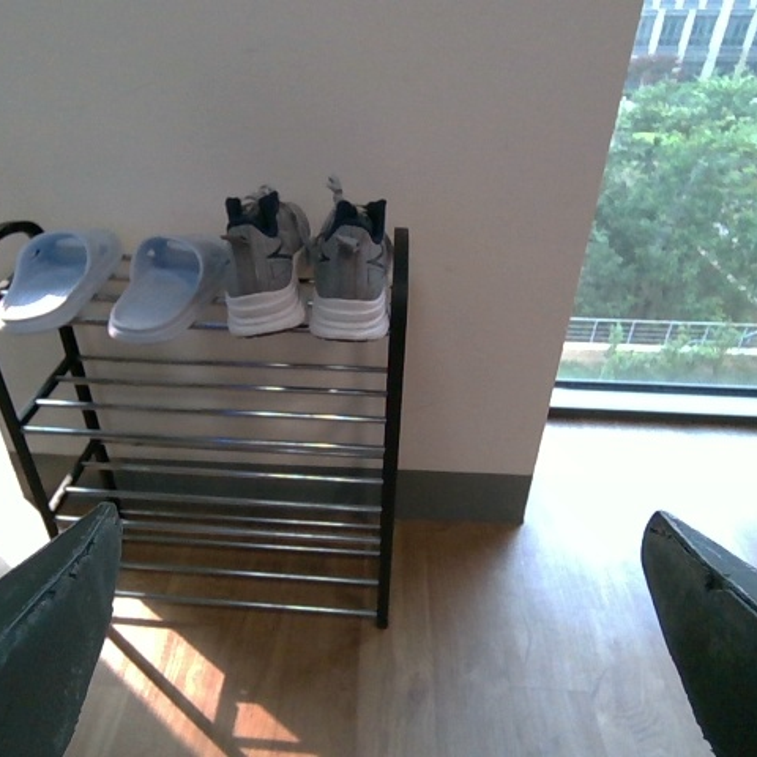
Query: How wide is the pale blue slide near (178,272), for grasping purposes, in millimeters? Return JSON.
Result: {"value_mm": 94}
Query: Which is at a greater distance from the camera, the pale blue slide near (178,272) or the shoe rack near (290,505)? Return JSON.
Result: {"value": "shoe rack"}
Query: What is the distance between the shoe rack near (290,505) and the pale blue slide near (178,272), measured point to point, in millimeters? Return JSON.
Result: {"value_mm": 503}
